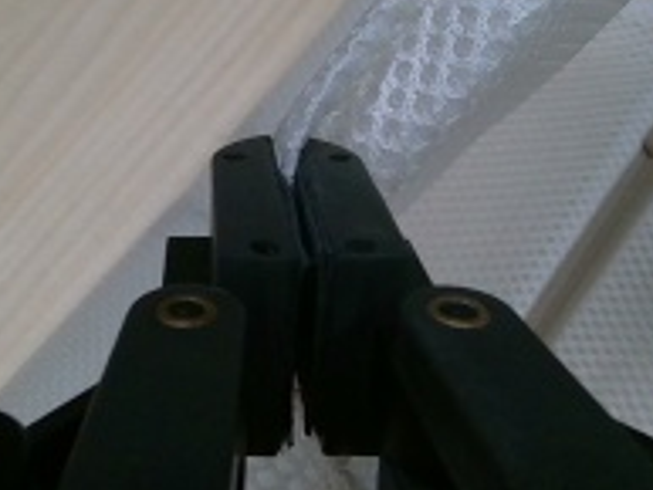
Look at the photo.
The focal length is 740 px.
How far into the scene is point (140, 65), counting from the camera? 27.2 centimeters.
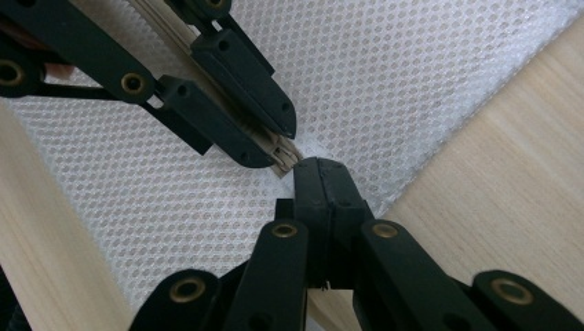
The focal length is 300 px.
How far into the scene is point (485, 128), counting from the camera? 11.3 centimeters.
